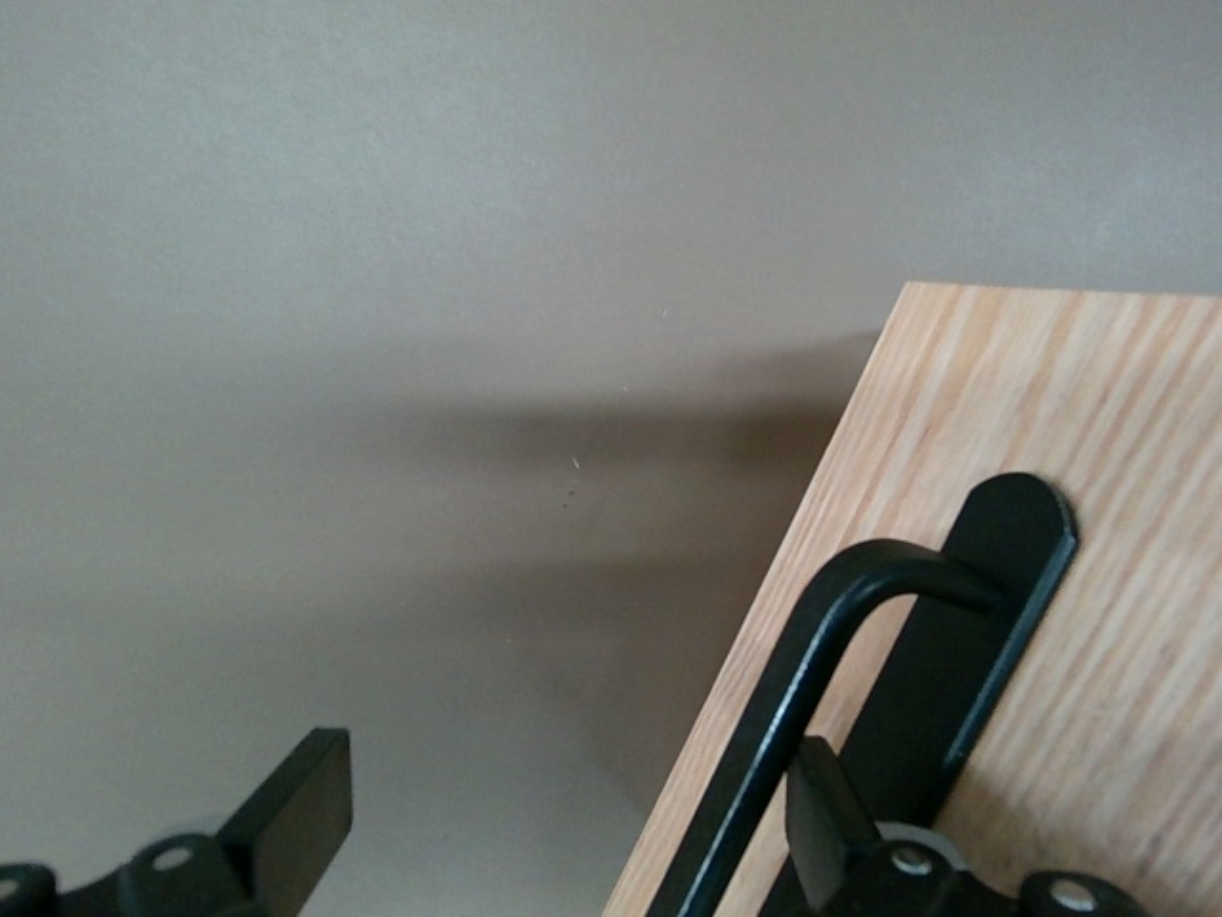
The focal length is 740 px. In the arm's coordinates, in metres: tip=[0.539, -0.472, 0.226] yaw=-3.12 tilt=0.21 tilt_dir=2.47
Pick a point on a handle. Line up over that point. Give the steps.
Handle: at (804, 688)
Spot straight below the gripper: (515, 444)
Gap right in the image ≈ 0.042 m
Gap up in the image ≈ 0.019 m (measured parallel to the ground, though from here the point appears below the landing spot)
Image right, in the arm's axes = (cos(yaw), sin(yaw)) = (cos(-3.12), sin(-3.12)) = (-1.000, -0.022)
Image up, in the arm's axes = (-sin(yaw), cos(yaw)) = (0.022, -1.000)
Move = gap right × image right + gap up × image up = 0.042 × (-1.000, -0.022) + 0.019 × (0.022, -1.000) = (-0.042, -0.020) m
Target = tip + move = (0.539, -0.472) + (-0.042, -0.020) = (0.497, -0.492) m
Distance to move = √((-0.042)² + (-0.020)²) = 0.047 m
Lined up already (within 0.02 m)? 0.047 ≥ 0.02, so no
